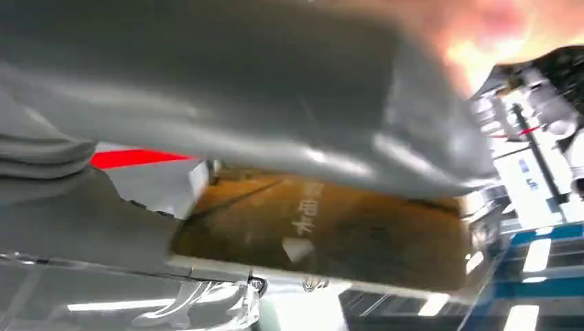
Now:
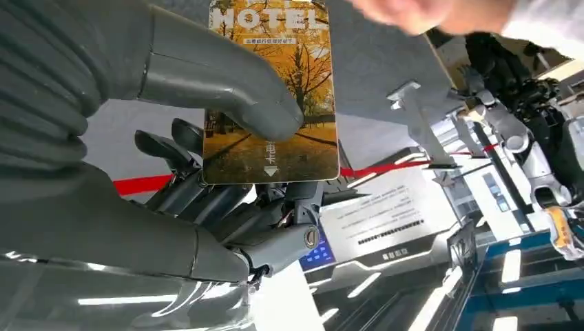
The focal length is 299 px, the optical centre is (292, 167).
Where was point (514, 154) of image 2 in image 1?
[556, 140]
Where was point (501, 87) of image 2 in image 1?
[549, 67]
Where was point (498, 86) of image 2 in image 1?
[547, 65]
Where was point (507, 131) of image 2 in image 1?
[552, 114]
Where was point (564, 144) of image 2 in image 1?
out of view
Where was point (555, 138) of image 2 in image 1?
out of view
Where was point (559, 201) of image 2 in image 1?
out of view
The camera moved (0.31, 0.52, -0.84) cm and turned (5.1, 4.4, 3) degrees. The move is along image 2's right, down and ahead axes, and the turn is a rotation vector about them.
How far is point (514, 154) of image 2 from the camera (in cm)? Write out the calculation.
Same point in image 1: (556, 140)
Lens distortion: small
With the camera's turn undone = (556, 140) rotated by (-5.1, -4.4, -3) degrees = (515, 155)
Disparity in x = 515 - 514 = 1 px, too small to triangulate
Estimated depth ≈ 142.7 cm
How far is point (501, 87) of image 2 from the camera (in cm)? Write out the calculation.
Same point in image 1: (549, 67)
Lens distortion: small
With the camera's turn undone = (549, 67) rotated by (-5.1, -4.4, -3) degrees = (501, 89)
Disparity in y = 89 - 87 = 2 px, too small to triangulate
Estimated depth ≈ 158.7 cm
